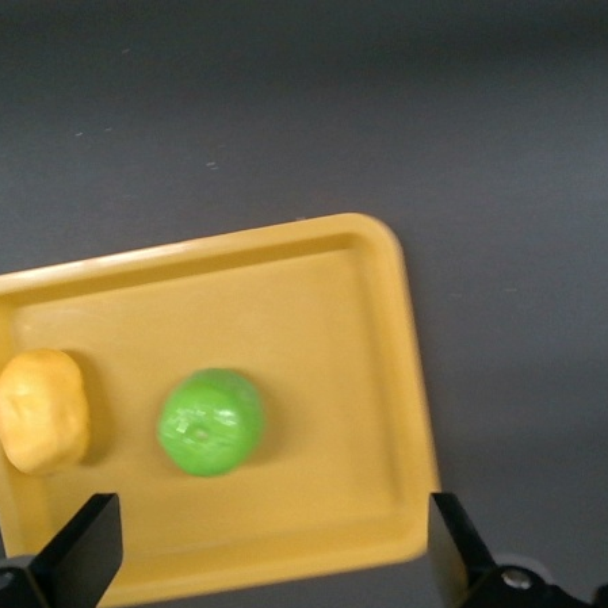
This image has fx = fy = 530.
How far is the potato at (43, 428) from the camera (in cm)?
37.2
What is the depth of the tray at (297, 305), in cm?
39.6
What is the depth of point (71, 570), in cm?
11.9
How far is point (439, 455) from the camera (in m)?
0.419
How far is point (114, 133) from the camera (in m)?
0.401
